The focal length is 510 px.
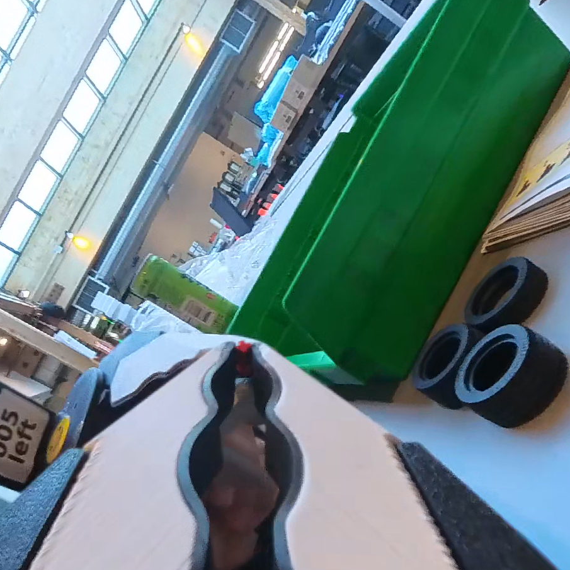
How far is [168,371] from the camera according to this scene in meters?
0.18

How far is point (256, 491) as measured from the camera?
220 millimetres

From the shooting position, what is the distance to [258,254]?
832 millimetres

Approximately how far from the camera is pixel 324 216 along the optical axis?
1.823 ft

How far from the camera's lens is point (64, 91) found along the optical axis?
5.11 metres

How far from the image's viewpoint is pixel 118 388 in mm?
207

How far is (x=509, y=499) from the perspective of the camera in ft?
0.67
